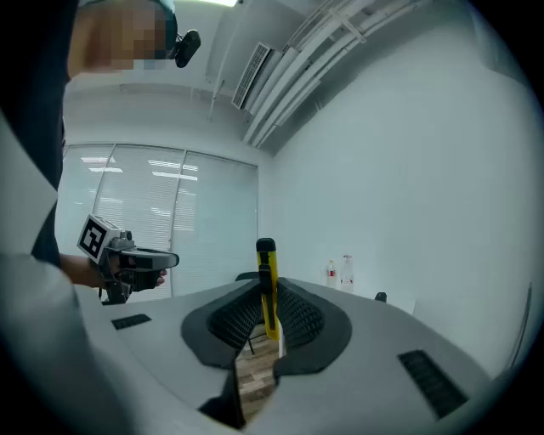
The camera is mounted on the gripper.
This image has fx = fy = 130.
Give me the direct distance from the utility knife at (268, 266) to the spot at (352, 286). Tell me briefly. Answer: Approximately 110 centimetres.
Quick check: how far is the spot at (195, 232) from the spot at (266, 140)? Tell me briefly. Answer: They're about 201 centimetres apart.
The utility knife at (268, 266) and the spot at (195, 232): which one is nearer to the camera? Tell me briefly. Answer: The utility knife at (268, 266), by the look of it.
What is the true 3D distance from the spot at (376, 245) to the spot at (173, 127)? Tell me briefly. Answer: approx 285 centimetres
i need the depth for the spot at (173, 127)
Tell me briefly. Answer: Approximately 147 centimetres.
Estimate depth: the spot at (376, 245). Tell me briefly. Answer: Roughly 75 centimetres from the viewpoint.
